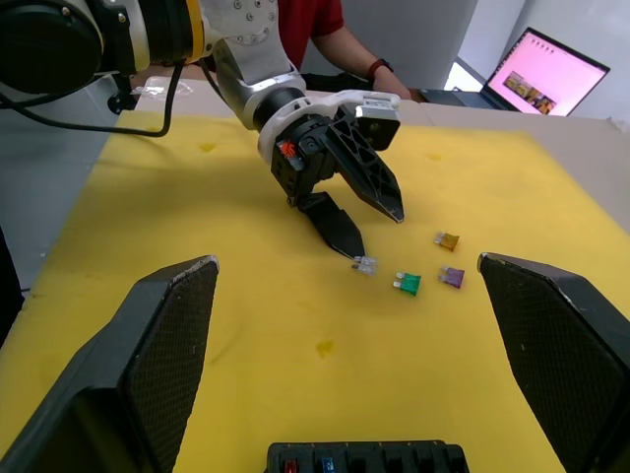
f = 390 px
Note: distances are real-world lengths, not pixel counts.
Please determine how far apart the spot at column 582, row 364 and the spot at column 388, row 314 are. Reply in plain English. roughly 197 millimetres
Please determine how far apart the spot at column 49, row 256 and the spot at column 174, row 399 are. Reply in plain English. roughly 244 millimetres
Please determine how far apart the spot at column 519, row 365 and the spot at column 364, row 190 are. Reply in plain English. roughly 167 millimetres
